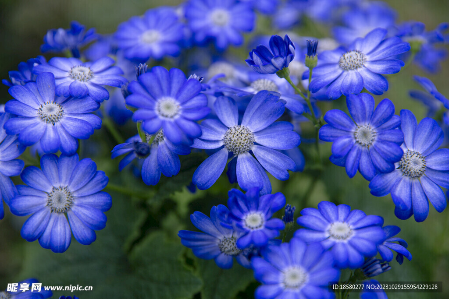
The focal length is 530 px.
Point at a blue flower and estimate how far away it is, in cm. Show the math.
Position in the image: (247, 142)
Endpoints: (193, 176), (287, 122)
Apparent size = √((287 − 193)² + (176 − 122)²) = 108 px
Physical size ≈ 4.1 cm
Depth = focal length × physical size / apparent size = 530 × 4.1 / 108 = 20.1 cm
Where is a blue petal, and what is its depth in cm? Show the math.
Position in the image: (210, 169)
Endpoints: (197, 186), (227, 149)
Apparent size = √((227 − 197)² + (186 − 149)²) = 48 px
Physical size ≈ 1.7 cm
Depth = focal length × physical size / apparent size = 530 × 1.7 / 48 = 18.8 cm
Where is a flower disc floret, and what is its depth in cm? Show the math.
Position in the image: (238, 139)
Endpoints: (223, 139), (254, 138)
Apparent size = √((254 − 223)² + (139 − 138)²) = 31 px
Physical size ≈ 1.1 cm
Depth = focal length × physical size / apparent size = 530 × 1.1 / 31 = 18.8 cm
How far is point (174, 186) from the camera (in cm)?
20.7
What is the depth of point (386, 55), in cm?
20.9
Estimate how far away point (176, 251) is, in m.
0.221
